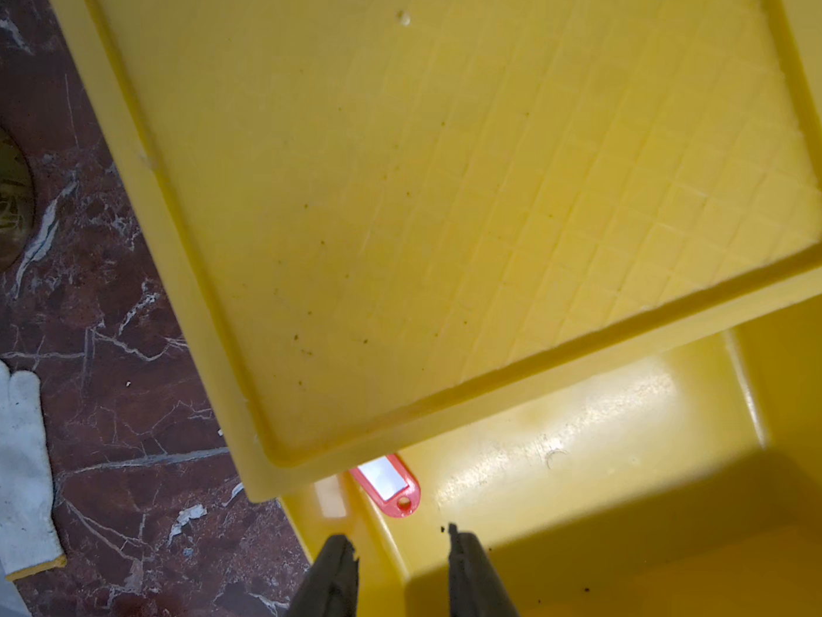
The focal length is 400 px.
Left or right: which way must the jaws travel to line up with the yellow plastic drawer housing at <463, 189>?
A. right
B. left
A.
How far must the end effector move forward until its tips are level with the yellow plastic drawer housing at <463, 189>?
A. 51 millimeters
B. 12 millimeters
C. 25 millimeters
A.
